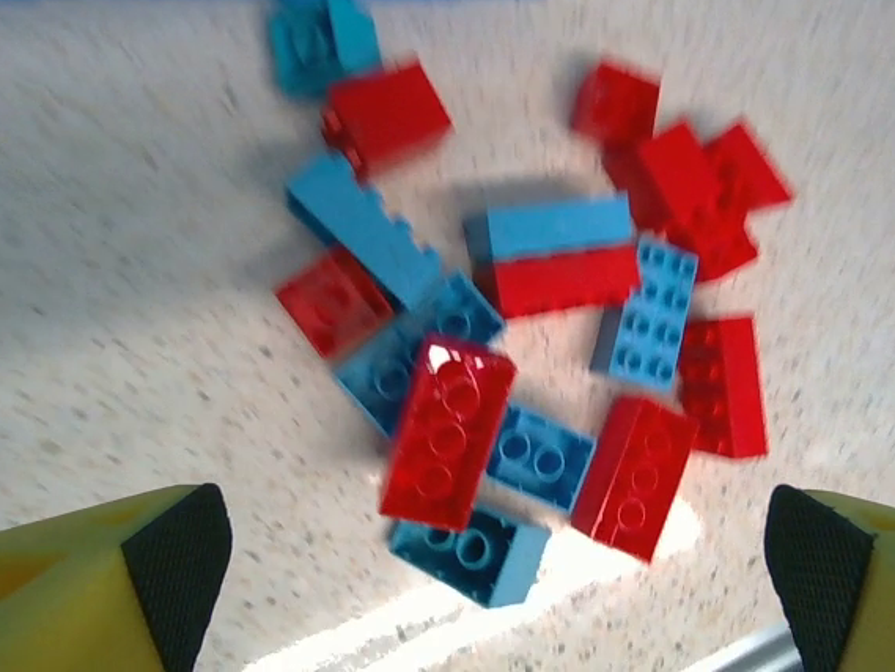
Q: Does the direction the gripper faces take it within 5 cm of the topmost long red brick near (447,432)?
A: no
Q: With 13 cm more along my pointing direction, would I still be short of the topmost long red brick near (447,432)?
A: no
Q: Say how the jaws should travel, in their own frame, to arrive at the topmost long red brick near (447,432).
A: left 1.8 cm, down 6.7 cm, forward 10.1 cm
